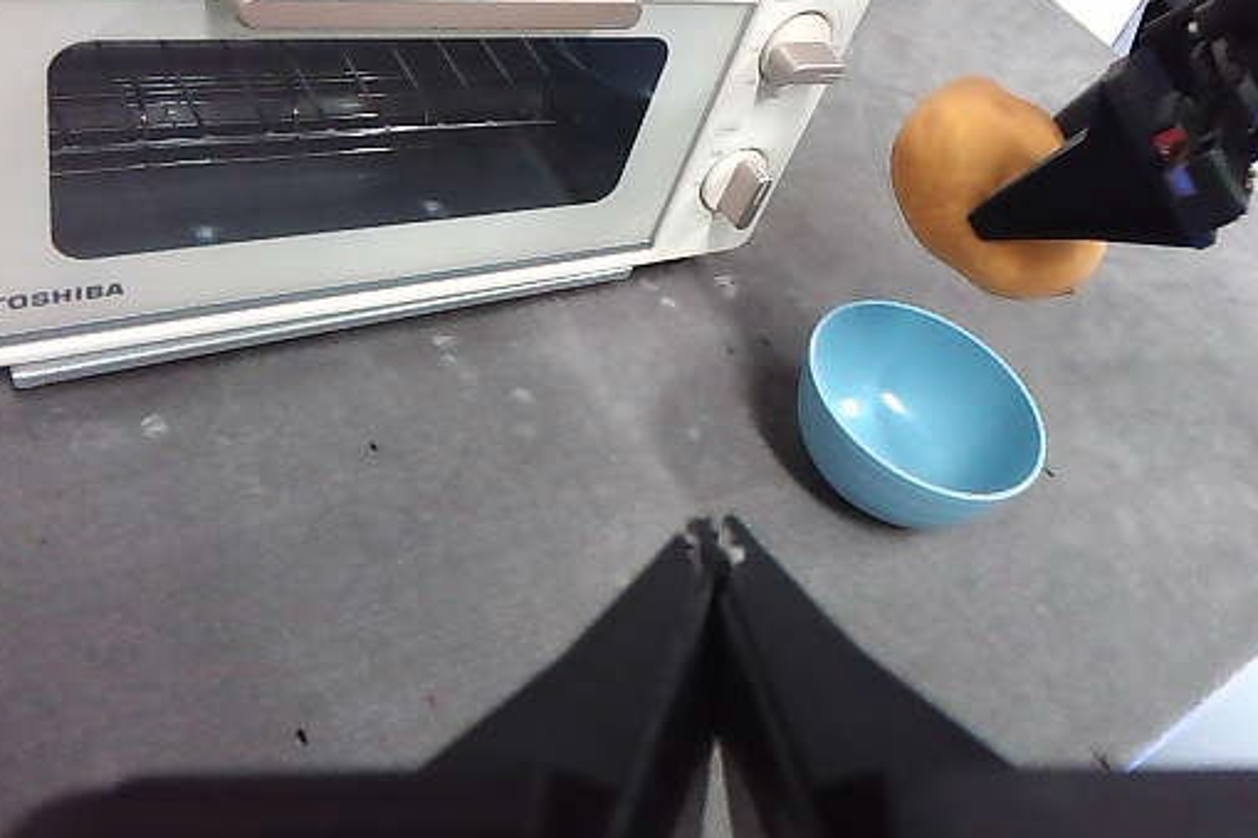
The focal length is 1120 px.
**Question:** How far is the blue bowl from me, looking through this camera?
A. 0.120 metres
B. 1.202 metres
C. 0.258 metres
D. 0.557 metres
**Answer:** D

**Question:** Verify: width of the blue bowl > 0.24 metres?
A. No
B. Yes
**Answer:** A

